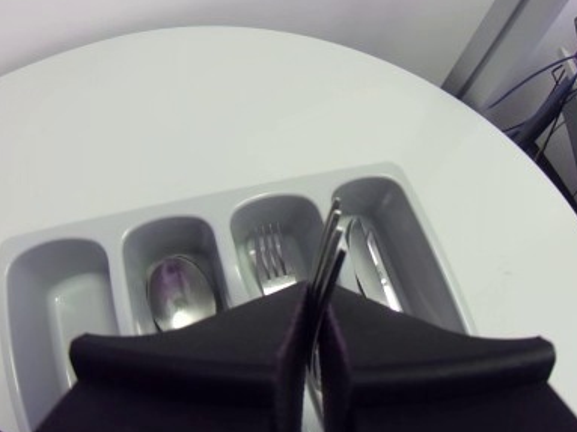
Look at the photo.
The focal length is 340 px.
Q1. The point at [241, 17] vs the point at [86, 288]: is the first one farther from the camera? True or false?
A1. True.

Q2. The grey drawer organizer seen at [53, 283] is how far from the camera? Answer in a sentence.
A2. That's 20.0cm.

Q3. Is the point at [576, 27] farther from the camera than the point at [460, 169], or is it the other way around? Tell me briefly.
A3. Probably the point at [576, 27].

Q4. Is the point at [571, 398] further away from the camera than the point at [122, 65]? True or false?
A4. False.

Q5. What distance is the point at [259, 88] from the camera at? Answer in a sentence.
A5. It's roughly 33.2cm from the lens.

